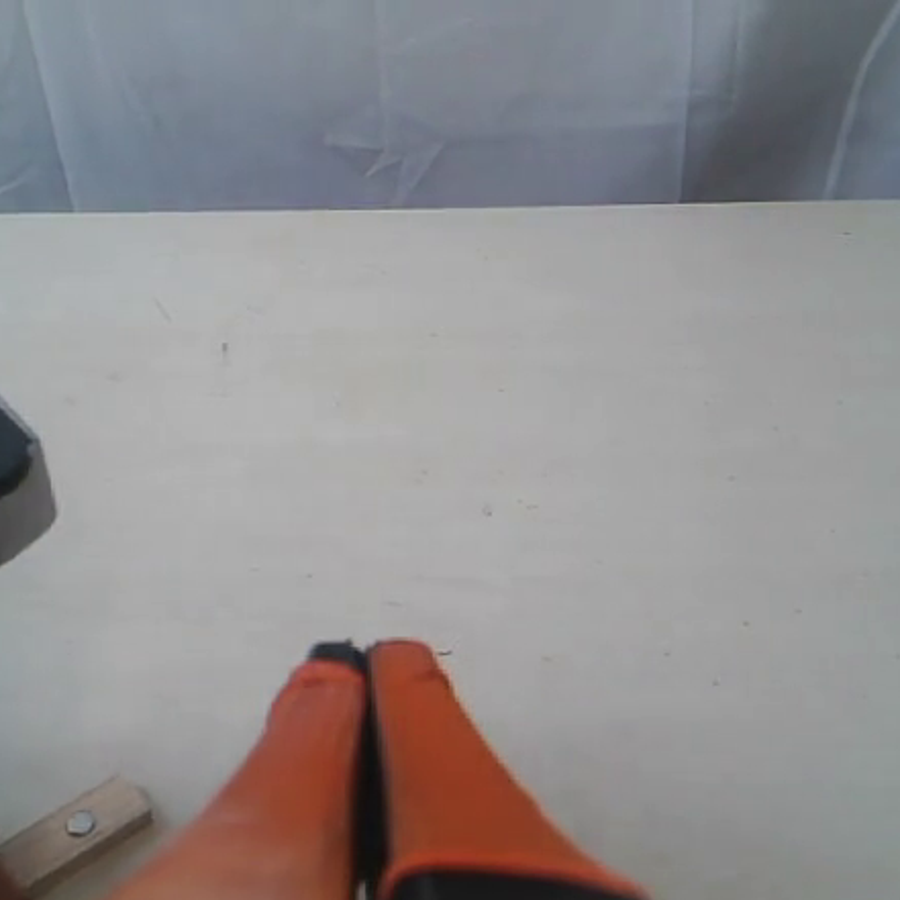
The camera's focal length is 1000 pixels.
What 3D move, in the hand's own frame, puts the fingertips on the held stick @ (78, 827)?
Left by 8.4 cm, then down by 13.5 cm, then forward by 13.8 cm.
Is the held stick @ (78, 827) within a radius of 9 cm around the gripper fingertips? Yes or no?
No.
